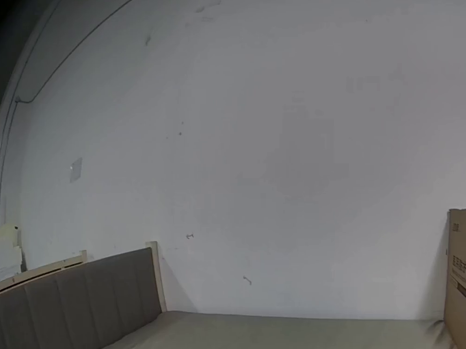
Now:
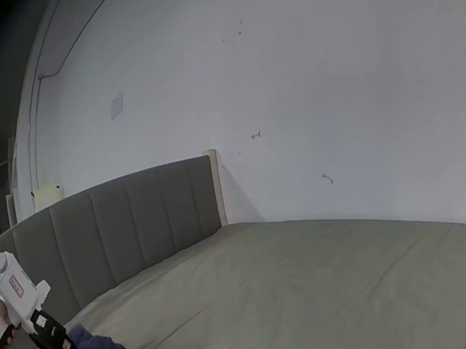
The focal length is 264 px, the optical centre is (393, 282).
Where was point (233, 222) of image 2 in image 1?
[171, 309]
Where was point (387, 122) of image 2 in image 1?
[293, 234]
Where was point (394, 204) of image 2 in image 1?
[301, 303]
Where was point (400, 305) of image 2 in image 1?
out of view
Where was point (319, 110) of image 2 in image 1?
[240, 220]
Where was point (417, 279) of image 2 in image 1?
out of view
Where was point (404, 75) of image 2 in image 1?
[307, 192]
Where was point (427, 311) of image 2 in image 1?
out of view
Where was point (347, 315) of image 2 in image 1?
out of view
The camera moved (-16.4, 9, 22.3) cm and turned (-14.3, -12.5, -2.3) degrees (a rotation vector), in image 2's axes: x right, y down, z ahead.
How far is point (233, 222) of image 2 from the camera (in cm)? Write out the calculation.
Same point in image 1: (171, 309)
Lens distortion: too large to triangulate
Depth by eye ≈ 114.7 cm
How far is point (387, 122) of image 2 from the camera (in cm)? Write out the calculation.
Same point in image 1: (293, 234)
Lens distortion: too large to triangulate
Depth by eye ≈ 85.5 cm
